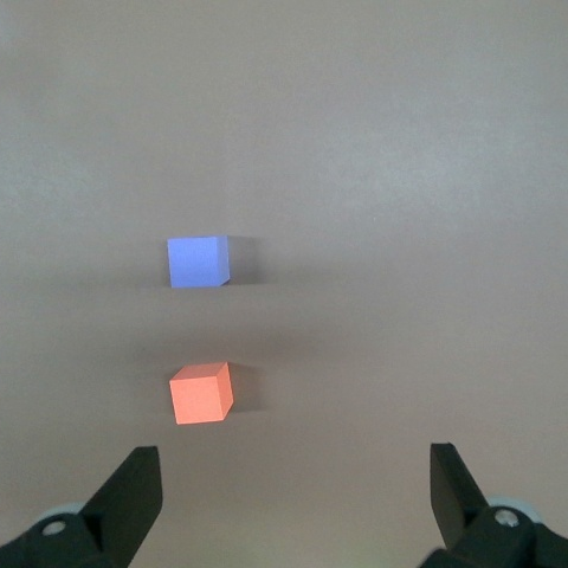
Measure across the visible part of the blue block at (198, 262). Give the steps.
True size ≈ 6.2 cm
Edges: (197, 236), (200, 287)
Apparent size = √((200 - 197)² + (287 - 236)²) = 51 px
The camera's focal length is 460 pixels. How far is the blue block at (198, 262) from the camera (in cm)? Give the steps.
Depth = focal length × true size / apparent size = 460 × 6.2 / 51 = 55.9 cm
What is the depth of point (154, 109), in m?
0.59
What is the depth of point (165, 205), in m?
0.61
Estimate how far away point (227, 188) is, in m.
0.60
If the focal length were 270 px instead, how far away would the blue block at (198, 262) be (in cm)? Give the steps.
Depth = focal length × true size / apparent size = 270 × 6.2 / 51 = 32.8 cm
